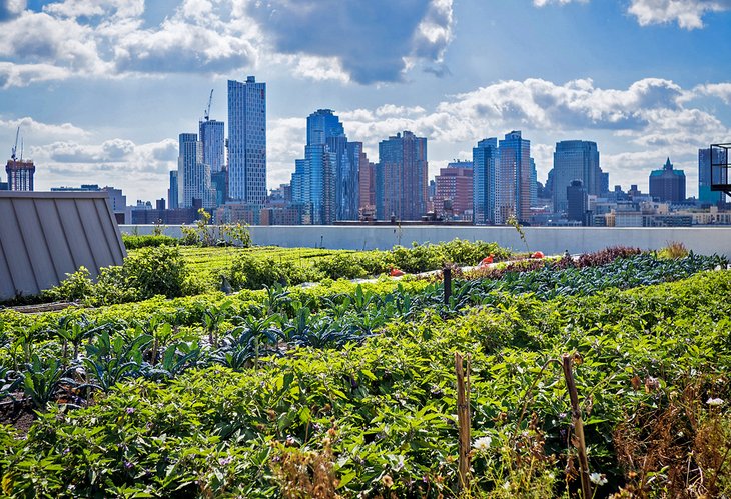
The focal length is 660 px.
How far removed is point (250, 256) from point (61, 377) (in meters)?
6.30

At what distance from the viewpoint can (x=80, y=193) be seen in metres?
9.52

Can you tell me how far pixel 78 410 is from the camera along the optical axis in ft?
8.55

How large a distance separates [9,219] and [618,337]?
7786 mm

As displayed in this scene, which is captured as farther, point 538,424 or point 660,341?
point 660,341

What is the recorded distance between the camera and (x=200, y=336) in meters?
4.76

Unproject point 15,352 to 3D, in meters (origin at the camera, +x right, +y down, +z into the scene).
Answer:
(-2.18, 0.64, 4.11)

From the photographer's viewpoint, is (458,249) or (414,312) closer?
(414,312)

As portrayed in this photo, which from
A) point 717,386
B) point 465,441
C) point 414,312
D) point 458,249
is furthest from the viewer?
point 458,249

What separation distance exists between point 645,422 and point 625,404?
0.14 meters

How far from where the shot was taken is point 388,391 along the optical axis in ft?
10.2

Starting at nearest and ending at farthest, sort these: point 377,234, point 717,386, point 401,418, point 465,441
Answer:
point 465,441 < point 401,418 < point 717,386 < point 377,234

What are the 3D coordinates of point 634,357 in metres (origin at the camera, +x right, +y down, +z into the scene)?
(1.40, 0.56, 3.42)

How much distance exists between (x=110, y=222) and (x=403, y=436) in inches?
336

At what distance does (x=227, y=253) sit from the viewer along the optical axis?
1513 cm

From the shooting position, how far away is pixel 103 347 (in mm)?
3744

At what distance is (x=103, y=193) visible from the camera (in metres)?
9.95

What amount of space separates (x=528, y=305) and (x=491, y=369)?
1836 mm

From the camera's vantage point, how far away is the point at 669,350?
12.1ft

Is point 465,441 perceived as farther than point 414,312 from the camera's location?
No

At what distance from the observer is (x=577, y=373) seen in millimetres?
3170

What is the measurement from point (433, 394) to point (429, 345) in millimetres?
602

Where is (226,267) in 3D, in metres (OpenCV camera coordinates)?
(-2.21, 0.29, 10.50)
